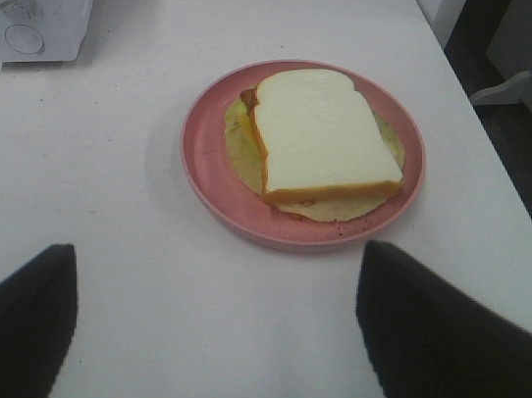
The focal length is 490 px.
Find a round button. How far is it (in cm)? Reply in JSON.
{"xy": [25, 39], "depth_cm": 49.1}
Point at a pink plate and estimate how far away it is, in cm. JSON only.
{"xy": [212, 176], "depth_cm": 43.2}
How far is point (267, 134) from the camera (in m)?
0.401
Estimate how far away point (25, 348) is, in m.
0.090
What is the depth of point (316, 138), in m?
0.400
